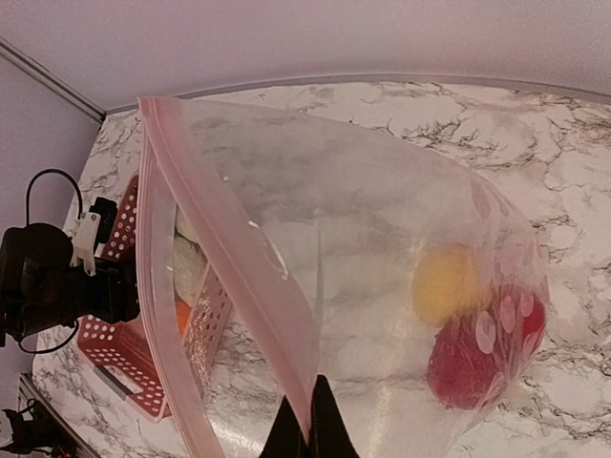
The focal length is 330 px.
- Compute the depth of the surface at (x=158, y=395) in camera coordinates.
[A] 17.3 cm [B] 35.6 cm
- B
- Tell me how far into the scene the surface at (x=66, y=309) sits, measured from the camera.
[A] 28.8 cm [B] 47.1 cm
- A
- Could you estimate how far the surface at (x=416, y=124) is from the camera?
[A] 20.8 cm [B] 39.0 cm
- B
- Is the surface at (x=64, y=94) or is the surface at (x=515, y=376) the farther one from the camera?
[A] the surface at (x=515, y=376) [B] the surface at (x=64, y=94)
- B
- From this vantage point, how far off is the surface at (x=75, y=427)?
[A] 13.9 cm [B] 84.0 cm [C] 46.1 cm [D] 25.3 cm
- C
